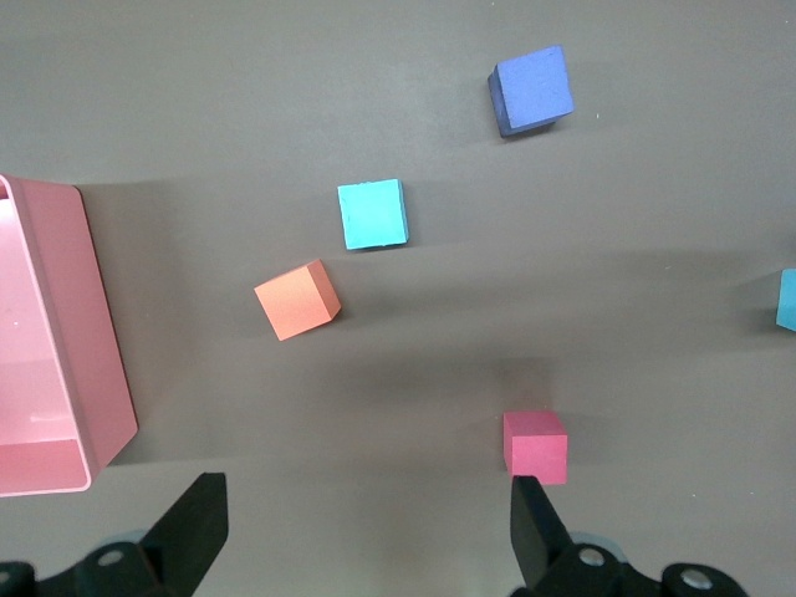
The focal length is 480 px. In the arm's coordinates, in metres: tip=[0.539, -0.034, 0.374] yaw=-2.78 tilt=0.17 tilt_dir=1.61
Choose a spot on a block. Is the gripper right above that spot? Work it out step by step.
Block: at (300, 301)
Going straight down, the gripper lands at: (410, 274)
Offset right in the image ≈ -0.108 m
Offset up in the image ≈ -0.014 m
Image right, in the arm's axes = (cos(yaw), sin(yaw)) = (cos(-2.78), sin(-2.78)) = (-0.935, -0.354)
Image up, in the arm's axes = (-sin(yaw), cos(yaw)) = (0.354, -0.935)
Move = offset right · image right + offset up · image up = -0.108 · (-0.935, -0.354) + (-0.014) · (0.354, -0.935) = (0.096, 0.051) m
New position = tip + move = (0.539, -0.034) + (0.096, 0.051) = (0.635, 0.017) m
Distance to move = √(0.096² + 0.051²) = 0.109 m
Lined up (within 0.02 m)? 0.109 ≥ 0.02, so no
